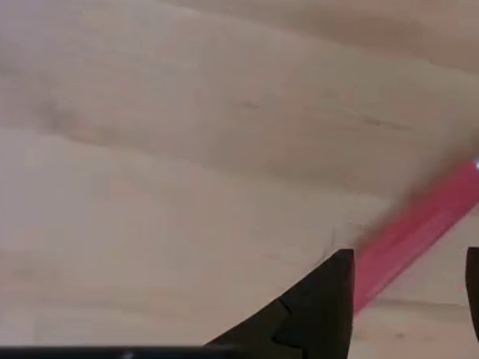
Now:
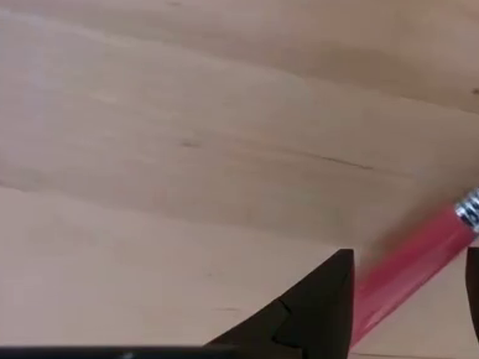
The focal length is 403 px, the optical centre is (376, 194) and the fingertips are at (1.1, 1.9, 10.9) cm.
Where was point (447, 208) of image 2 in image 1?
[468, 162]
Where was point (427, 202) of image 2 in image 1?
[449, 156]
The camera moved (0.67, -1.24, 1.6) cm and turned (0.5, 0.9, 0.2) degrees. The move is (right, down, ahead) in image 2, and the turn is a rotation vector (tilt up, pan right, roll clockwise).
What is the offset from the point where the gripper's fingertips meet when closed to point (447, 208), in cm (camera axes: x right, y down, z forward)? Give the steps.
In image 1: (468, 162)
Lens distortion: small
With the camera's turn undone = (468, 162) rotated by (-0.5, -0.9, -0.2) degrees = (461, 165)
Shift in y = 165 - 208 = -43 px
Pixels from centre = 165 - 194 = -29 px
Depth = (focal length * move down - pixels from centre * move ahead) / shift = (403 * (-1.24) - (-29) * 1.6) / (-43) = (-499.72 - (-46.4)) / (-43) = -453.32 / (-43) = 10.5 cm
Right of the camera = (x - centre x) * depth / focal length = (447 - 376) * 10.5 / 403 = 1.8 cm
Down from the camera = (y - centre y) * depth / focal length = (208 - 194) * 10.5 / 403 = 0.4 cm
Offset = (right, down, depth) - fingertips = (1.8, 0.4, 10.5) - (1.1, 1.9, 10.9) = (0.7, -1.5, -0.4) cm
Between the fingers? maybe
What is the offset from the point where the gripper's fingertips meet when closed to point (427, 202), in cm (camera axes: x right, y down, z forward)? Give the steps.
In image 1: (449, 156)
Lens distortion: small
With the camera's turn undone = (449, 156) rotated by (-0.5, -0.9, -0.2) degrees = (442, 159)
Shift in y = 159 - 202 = -43 px
Pixels from centre = 159 - 194 = -35 px
Depth = (focal length * move down - pixels from centre * move ahead) / shift = (403 * (-1.24) - (-35) * 1.6) / (-43) = (-499.72 - (-56)) / (-43) = -443.72 / (-43) = 10.3 cm
Right of the camera = (x - centre x) * depth / focal length = (427 - 376) * 10.3 / 403 = 1.3 cm
Down from the camera = (y - centre y) * depth / focal length = (202 - 194) * 10.3 / 403 = 0.2 cm
Offset = (right, down, depth) - fingertips = (1.3, 0.2, 10.3) - (1.1, 1.9, 10.9) = (0.2, -1.7, -0.6) cm
Between the fingers? maybe
